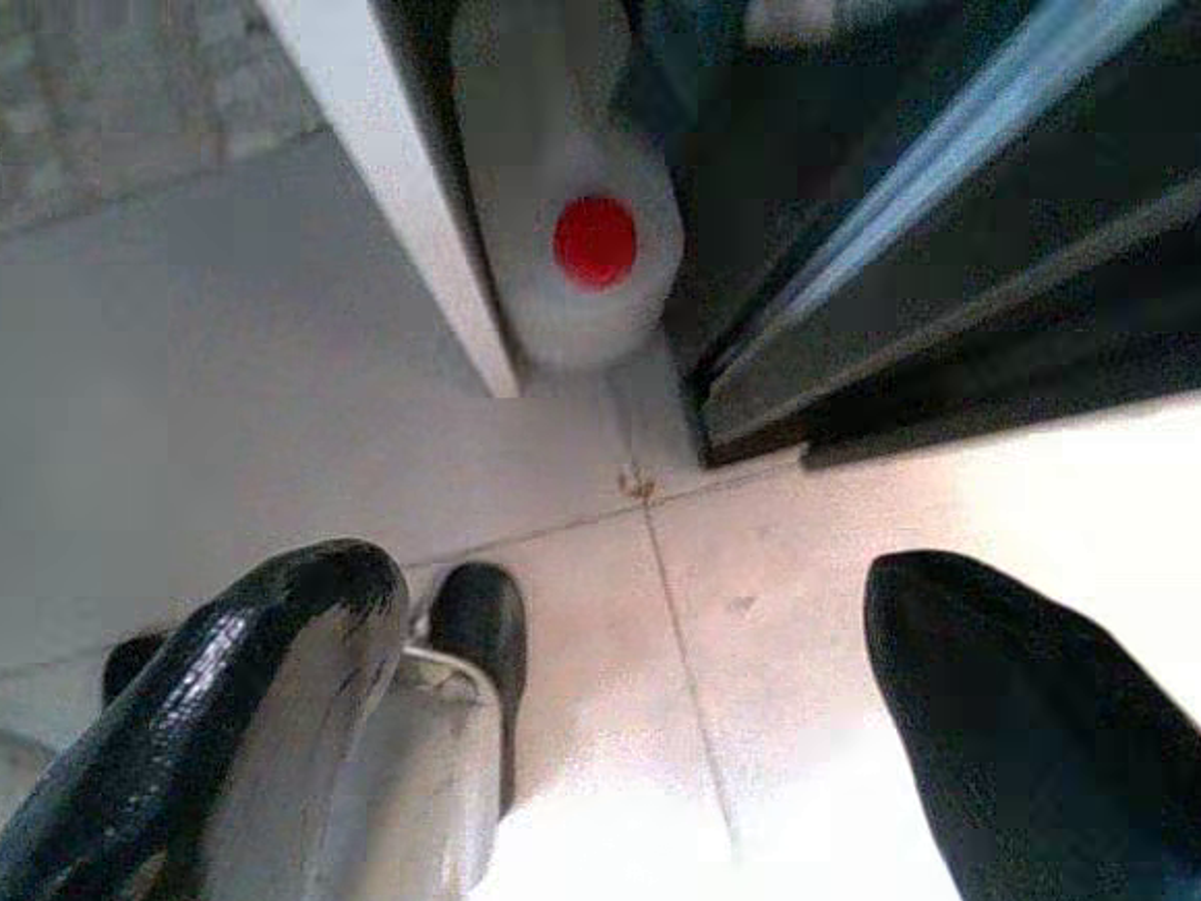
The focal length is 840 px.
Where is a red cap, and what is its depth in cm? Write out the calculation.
Location: (595, 239)
Opposite edges: (595, 197), (595, 288)
Apparent size = 288 - 197 = 91 px
Actual size ~ 4.6 cm
Depth = focal length * actual size / apparent size = 840 * 4.6 / 91 = 42.5 cm
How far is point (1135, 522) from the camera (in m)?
0.617
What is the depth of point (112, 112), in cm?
65.5
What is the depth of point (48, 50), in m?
0.656
